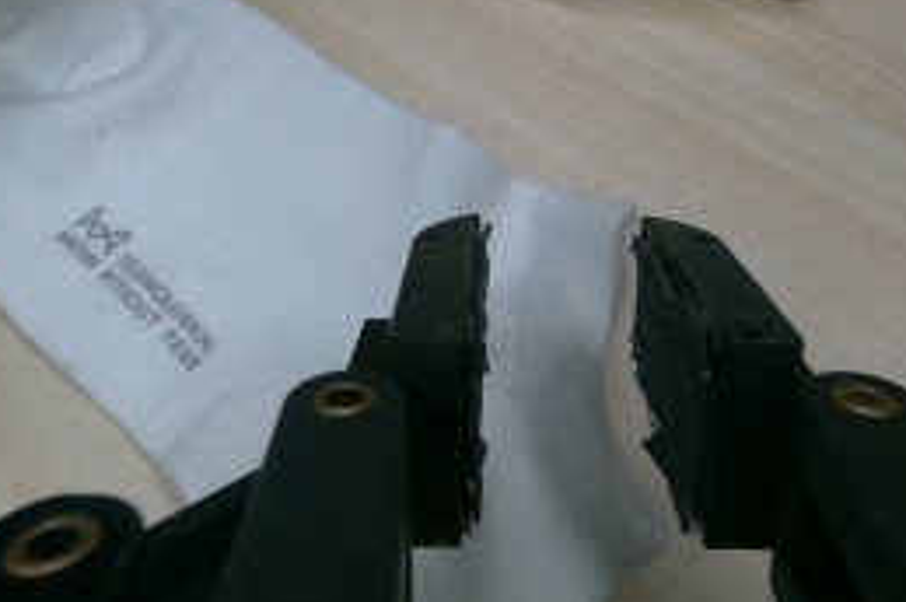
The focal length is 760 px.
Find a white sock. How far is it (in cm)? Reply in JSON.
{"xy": [180, 190], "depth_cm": 15.4}
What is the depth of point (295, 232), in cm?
14.8
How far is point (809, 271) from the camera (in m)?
0.142
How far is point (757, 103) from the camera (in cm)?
16.2
